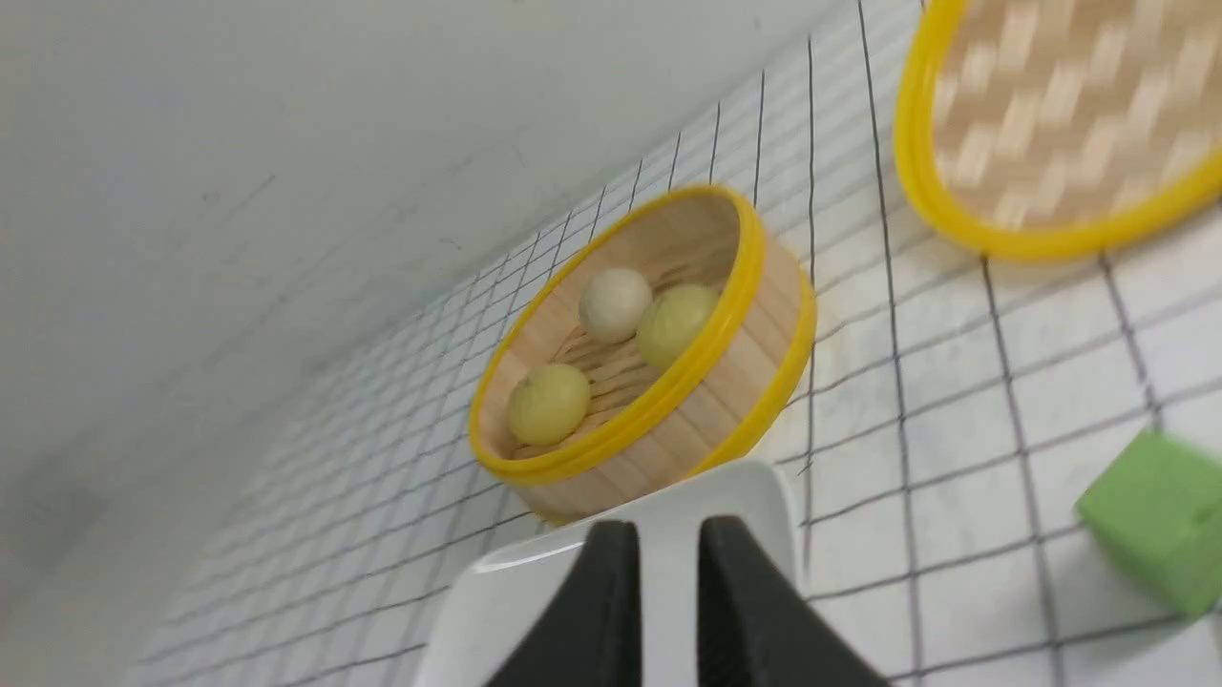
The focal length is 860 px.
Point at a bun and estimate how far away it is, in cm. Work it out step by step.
Location: (616, 303)
Edge pixels: (593, 338), (634, 270)
Size in the image = √((634 − 593)² + (338 − 270)²) = 79 px
Real size ≈ 4.7 cm
Depth = focal length × real size ÷ size in the image = 860 × 4.7 ÷ 79 = 51.2 cm
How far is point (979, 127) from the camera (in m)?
0.400
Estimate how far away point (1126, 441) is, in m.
0.298
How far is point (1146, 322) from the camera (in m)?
0.325
